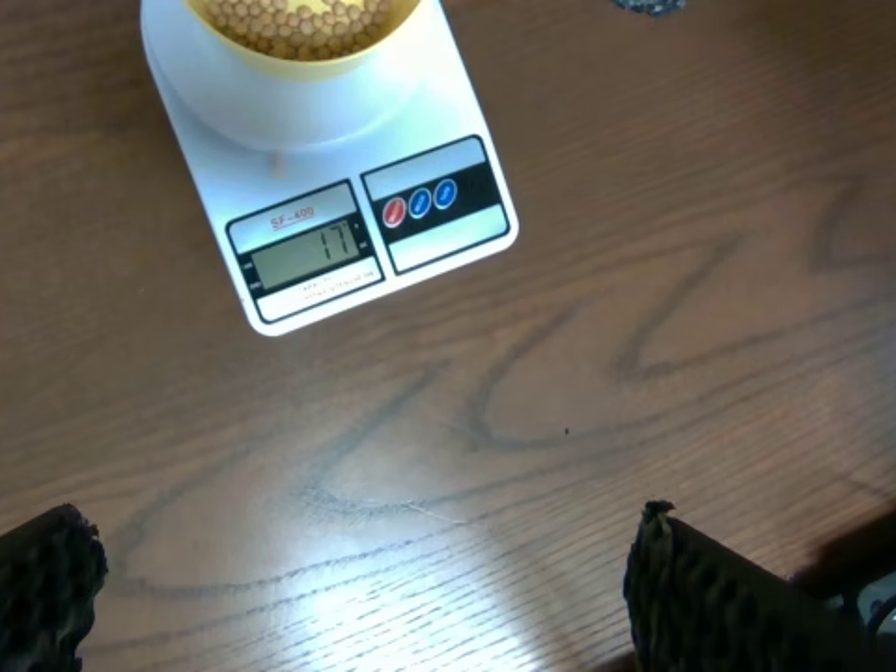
The side-to-side move that centers the gripper on the display @ (318, 249) is 0.03 meters to the left.
From the fingertips, the distance to the scale @ (342, 161) comes to 0.25 meters.
